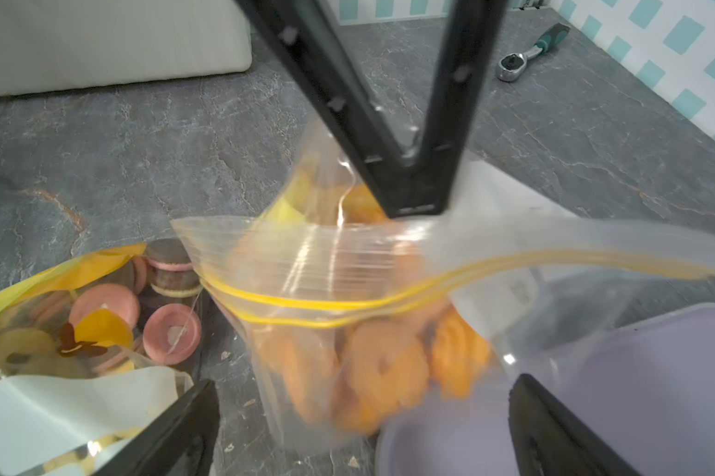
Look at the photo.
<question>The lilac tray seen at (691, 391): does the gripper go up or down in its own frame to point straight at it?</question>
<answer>down</answer>
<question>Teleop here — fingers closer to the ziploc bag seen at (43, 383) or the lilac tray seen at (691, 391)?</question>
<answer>ziploc bag</answer>
